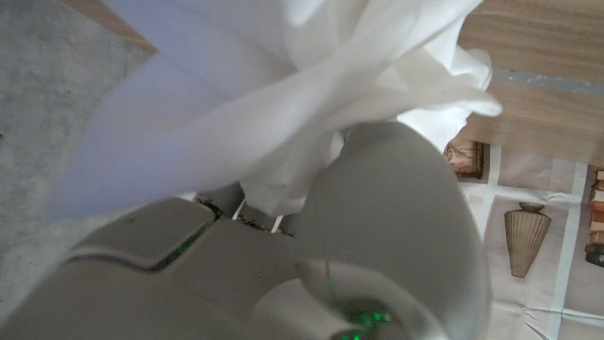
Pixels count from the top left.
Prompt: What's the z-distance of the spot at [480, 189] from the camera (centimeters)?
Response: ~41.8 centimeters

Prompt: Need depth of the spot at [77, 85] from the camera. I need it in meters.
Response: ~0.316 meters

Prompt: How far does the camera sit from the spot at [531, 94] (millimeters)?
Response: ~208 millimeters

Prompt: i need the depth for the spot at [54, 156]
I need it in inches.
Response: ~12.1 inches

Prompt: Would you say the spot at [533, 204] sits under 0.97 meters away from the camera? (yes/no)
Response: yes

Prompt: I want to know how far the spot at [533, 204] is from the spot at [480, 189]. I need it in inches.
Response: ~3.8 inches

